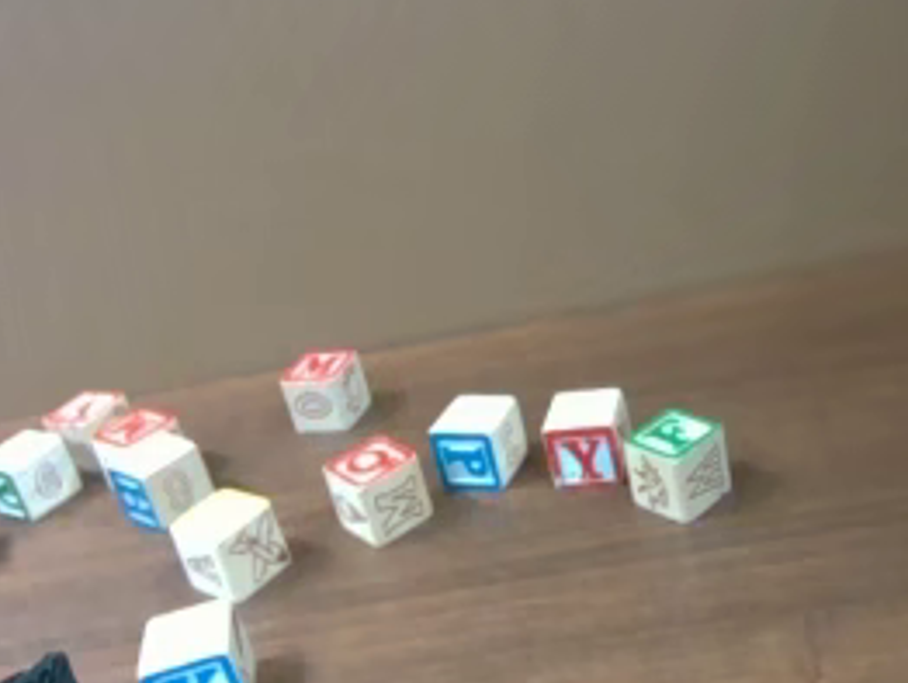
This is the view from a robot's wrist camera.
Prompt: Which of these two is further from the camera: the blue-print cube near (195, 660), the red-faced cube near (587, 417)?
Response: the red-faced cube

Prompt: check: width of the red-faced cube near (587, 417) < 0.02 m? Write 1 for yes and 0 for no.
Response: 0

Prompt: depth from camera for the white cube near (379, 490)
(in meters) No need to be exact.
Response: approximately 0.45 m

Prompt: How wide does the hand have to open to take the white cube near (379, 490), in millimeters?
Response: approximately 40 mm

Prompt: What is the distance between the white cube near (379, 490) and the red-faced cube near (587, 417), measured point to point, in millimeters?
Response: approximately 89 mm

